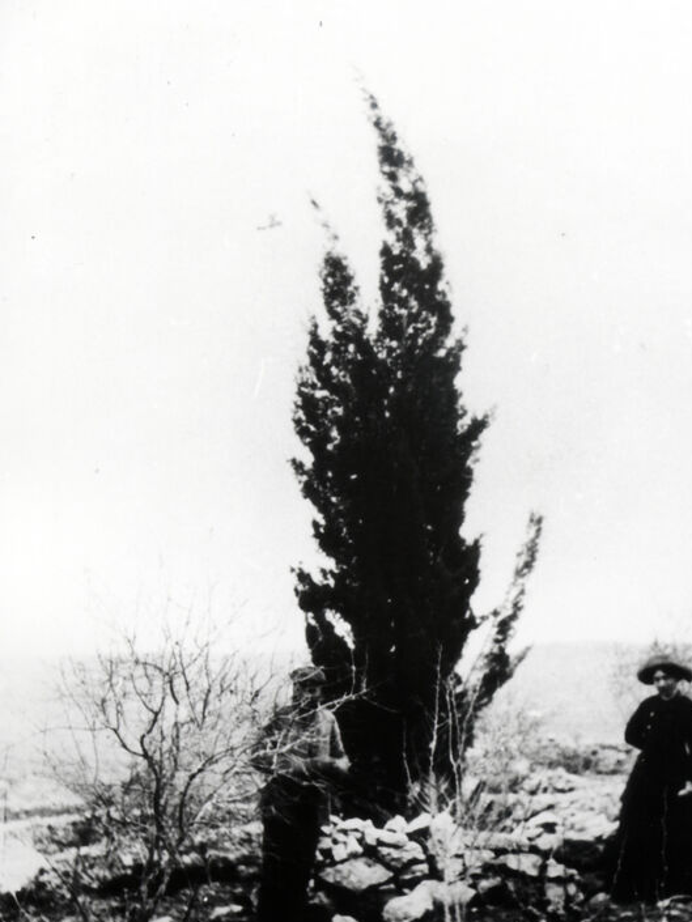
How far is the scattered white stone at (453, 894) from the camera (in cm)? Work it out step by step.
Endpoints: (434, 894), (474, 892)
Physical size ~ 27.7 cm
Apparent size = sqrt((474 - 434)**2 + (894 - 892)**2) = 40 px
Focal length ~ 790 px
Depth = focal length * physical size / apparent size = 790 * 27.7 / 40 = 547.1 cm
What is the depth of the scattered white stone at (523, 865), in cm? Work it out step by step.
Endpoints: (498, 857), (540, 868)
Physical size ~ 31.0 cm
Apparent size = sqrt((540 - 498)**2 + (868 - 857)**2) = 43 px
Depth = focal length * physical size / apparent size = 790 * 31.0 / 43 = 569.5 cm
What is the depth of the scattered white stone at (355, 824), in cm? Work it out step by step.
Endpoints: (337, 823), (374, 827)
Physical size ~ 30.4 cm
Apparent size = sqrt((374 - 337)**2 + (827 - 823)**2) = 37 px
Depth = focal length * physical size / apparent size = 790 * 30.4 / 37 = 649.1 cm
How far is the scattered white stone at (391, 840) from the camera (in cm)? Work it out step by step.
Endpoints: (375, 838), (411, 843)
Physical size ~ 28.7 cm
Apparent size = sqrt((411 - 375)**2 + (843 - 838)**2) = 36 px
Depth = focal length * physical size / apparent size = 790 * 28.7 / 36 = 629.8 cm
